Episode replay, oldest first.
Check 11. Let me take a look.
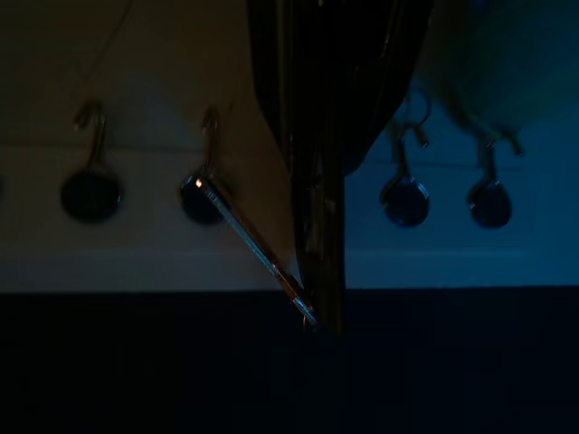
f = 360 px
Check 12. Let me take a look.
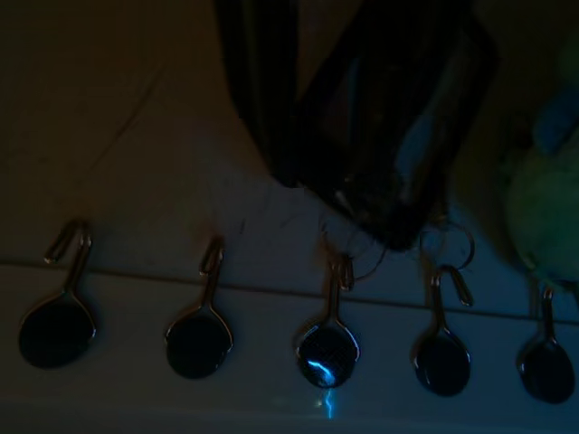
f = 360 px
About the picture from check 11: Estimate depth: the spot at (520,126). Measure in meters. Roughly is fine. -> 0.15
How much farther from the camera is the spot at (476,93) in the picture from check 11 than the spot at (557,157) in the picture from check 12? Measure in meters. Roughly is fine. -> 0.04
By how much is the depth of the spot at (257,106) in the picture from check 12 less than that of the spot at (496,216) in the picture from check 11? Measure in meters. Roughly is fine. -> 0.08
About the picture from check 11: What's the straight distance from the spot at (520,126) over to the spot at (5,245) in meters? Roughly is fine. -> 0.20
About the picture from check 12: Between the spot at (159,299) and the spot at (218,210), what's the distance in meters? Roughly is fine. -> 0.03
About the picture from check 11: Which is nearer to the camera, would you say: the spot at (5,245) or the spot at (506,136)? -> spot at (5,245)
